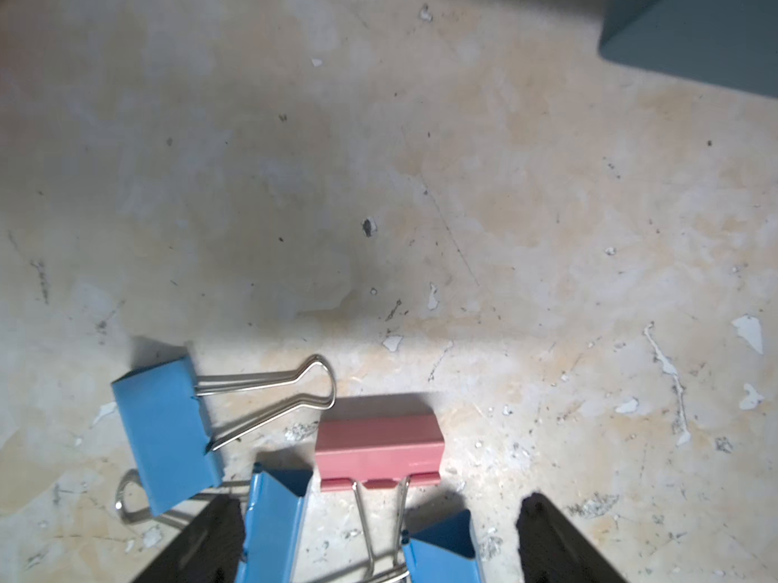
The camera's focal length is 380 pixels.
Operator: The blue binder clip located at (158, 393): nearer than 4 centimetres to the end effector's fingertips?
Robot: Nope.
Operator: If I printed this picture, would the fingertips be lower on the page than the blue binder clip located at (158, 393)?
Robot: Yep.
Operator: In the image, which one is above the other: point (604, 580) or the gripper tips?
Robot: The gripper tips.
